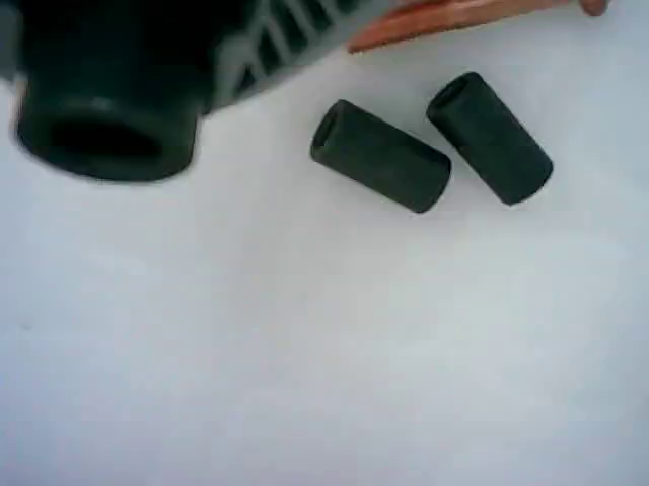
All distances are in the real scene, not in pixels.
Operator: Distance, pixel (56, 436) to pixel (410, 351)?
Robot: 203mm
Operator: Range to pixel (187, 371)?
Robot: 264mm
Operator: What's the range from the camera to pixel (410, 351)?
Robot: 261mm
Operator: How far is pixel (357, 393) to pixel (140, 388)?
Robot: 123mm
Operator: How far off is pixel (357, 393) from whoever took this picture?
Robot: 255mm
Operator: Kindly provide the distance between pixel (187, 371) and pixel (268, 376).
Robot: 47mm
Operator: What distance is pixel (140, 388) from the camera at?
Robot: 262mm
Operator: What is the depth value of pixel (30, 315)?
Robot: 280mm
